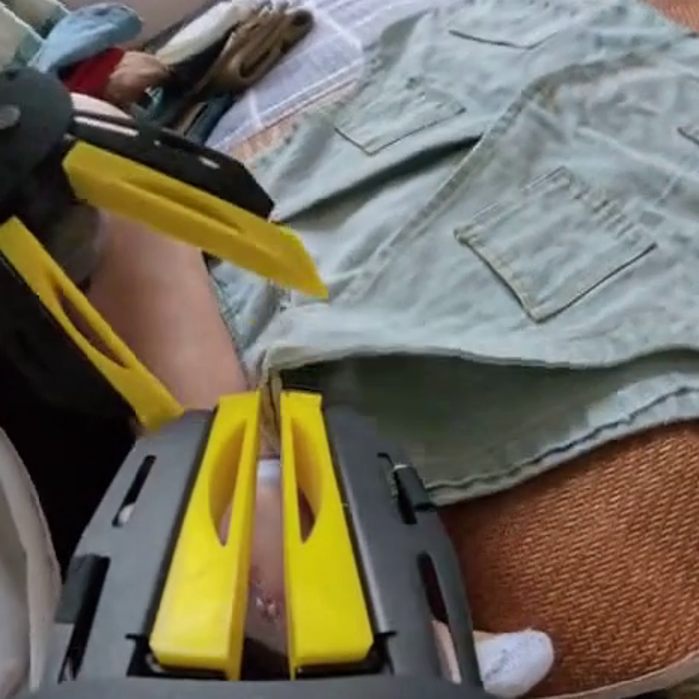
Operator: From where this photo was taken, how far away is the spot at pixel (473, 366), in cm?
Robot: The camera is 27.2 cm from the spot at pixel (473, 366).
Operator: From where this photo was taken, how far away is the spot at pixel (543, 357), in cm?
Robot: The camera is 24.8 cm from the spot at pixel (543, 357).
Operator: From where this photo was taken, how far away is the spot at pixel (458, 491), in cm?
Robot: The camera is 24.4 cm from the spot at pixel (458, 491).
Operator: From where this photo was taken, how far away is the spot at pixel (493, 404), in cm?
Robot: The camera is 26.1 cm from the spot at pixel (493, 404).
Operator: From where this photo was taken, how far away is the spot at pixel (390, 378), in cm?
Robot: The camera is 28.4 cm from the spot at pixel (390, 378).
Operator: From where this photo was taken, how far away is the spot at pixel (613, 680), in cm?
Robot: The camera is 16.3 cm from the spot at pixel (613, 680).
